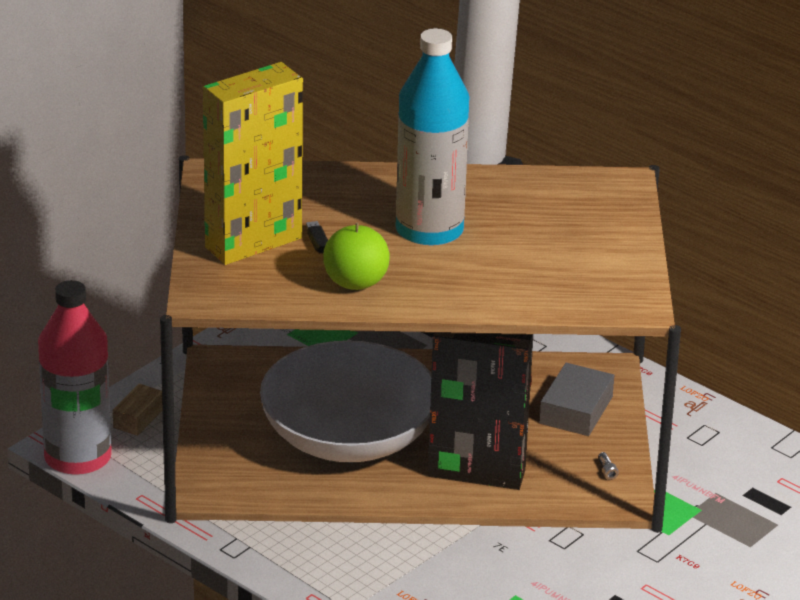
Would you say the bolt located at (608, 466) sits under 6 m away from the camera? Format: JSON Answer: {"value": true}
depth from camera for the block located at (577, 399)
(Unit: metres) Format: JSON Answer: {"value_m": 3.15}
Find out if the bottle located at (432, 146) is farther than 1.3 m from the camera
Format: JSON Answer: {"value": true}
Could you estimate how far pixel (589, 317) is from the camera (metres)? Format: JSON Answer: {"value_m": 2.92}
What's the distance to the USB stick located at (317, 236) from the camera position (metres)? Format: JSON Answer: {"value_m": 3.00}
Of the two, pixel (751, 399) and pixel (550, 189), which one is farther back? Format: JSON Answer: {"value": "pixel (751, 399)"}
